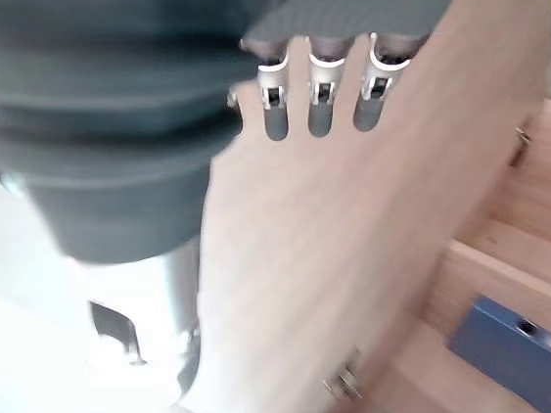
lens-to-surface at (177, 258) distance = 8.5 cm
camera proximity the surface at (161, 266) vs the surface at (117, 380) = The surface at (161, 266)
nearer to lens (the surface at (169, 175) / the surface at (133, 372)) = The surface at (169, 175)
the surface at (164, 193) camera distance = 7.2 cm
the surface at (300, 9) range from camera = 6.2 cm
